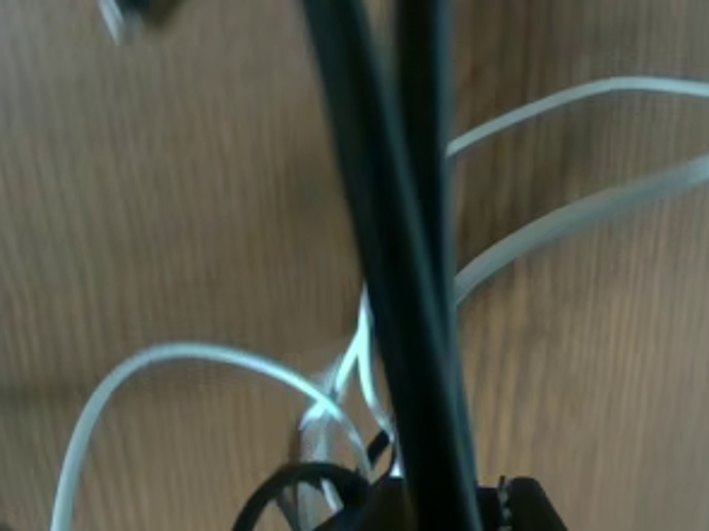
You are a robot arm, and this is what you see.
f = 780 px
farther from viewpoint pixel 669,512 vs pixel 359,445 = pixel 669,512
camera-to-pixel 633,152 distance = 29.7 centimetres
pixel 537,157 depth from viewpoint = 28.1 centimetres
